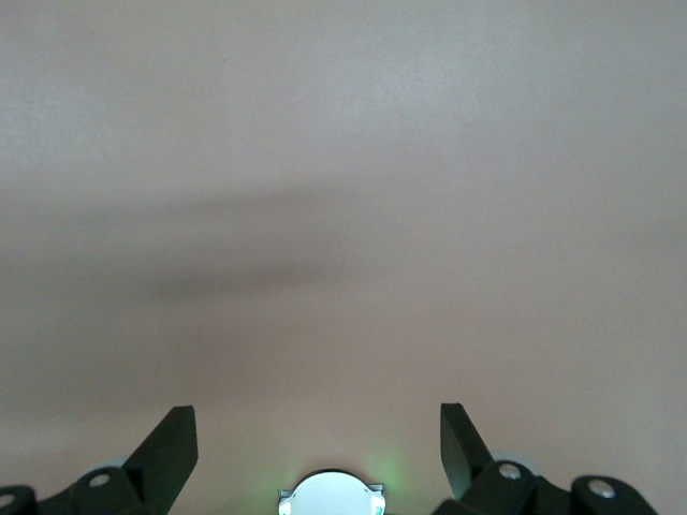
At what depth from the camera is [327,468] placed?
722 mm

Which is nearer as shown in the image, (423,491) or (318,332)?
(318,332)

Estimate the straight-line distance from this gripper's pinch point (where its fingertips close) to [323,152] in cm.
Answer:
45.8

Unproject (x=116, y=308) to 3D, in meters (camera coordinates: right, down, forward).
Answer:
(-0.351, 0.075, 0.630)

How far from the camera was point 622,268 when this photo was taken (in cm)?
62.1

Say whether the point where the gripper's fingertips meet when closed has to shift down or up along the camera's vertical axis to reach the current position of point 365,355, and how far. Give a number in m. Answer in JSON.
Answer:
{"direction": "down", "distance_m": 0.093}

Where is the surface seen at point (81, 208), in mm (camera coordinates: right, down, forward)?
(-378, -72, 587)

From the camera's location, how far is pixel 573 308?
2.100 ft

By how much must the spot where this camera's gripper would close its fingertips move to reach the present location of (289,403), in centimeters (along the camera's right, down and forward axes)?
(-8.3, 17.9, 51.8)

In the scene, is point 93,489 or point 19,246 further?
point 19,246

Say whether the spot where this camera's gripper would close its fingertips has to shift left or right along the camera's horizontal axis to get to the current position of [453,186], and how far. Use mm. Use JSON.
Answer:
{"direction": "right", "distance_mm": 162}

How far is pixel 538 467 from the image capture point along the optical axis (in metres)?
0.73

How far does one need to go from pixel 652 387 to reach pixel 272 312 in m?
0.64

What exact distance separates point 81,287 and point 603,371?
835 mm

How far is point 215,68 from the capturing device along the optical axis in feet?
1.76

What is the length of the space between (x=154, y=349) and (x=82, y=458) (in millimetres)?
261

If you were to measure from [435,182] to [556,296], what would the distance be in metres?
0.26

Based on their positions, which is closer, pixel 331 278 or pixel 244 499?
pixel 331 278

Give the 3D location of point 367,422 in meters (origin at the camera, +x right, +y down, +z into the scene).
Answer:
(0.036, 0.274, 0.696)

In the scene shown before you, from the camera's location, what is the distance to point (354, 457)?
2.353ft

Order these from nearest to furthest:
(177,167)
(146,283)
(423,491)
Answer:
(177,167) < (146,283) < (423,491)

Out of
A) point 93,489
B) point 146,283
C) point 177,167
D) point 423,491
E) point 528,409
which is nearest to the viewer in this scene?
point 93,489

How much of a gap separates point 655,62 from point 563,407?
53.0cm

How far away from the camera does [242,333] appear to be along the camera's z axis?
645mm

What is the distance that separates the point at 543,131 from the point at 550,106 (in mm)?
32

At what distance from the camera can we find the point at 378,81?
1.783 feet

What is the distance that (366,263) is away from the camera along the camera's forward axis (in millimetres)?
617
